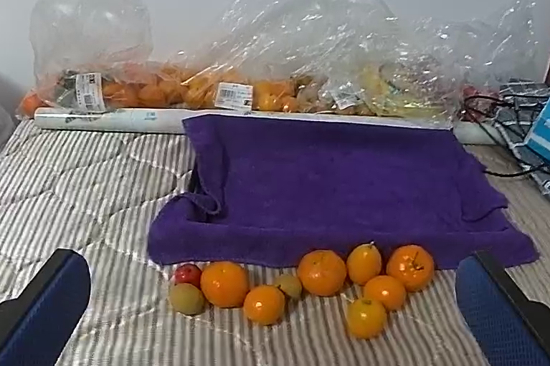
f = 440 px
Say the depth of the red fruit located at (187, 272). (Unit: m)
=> 0.362 metres
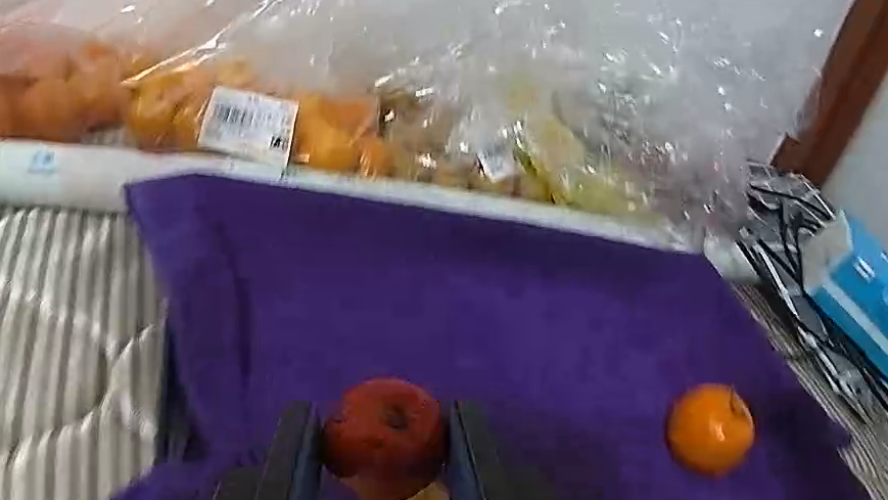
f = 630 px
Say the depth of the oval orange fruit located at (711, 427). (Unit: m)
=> 0.257 metres
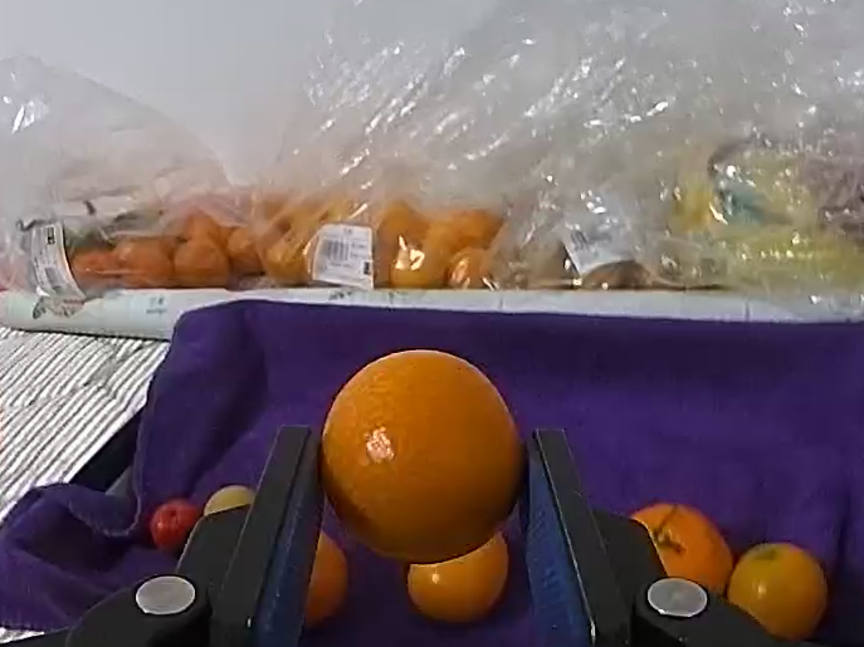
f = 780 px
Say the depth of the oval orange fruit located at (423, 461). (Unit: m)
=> 0.106 metres
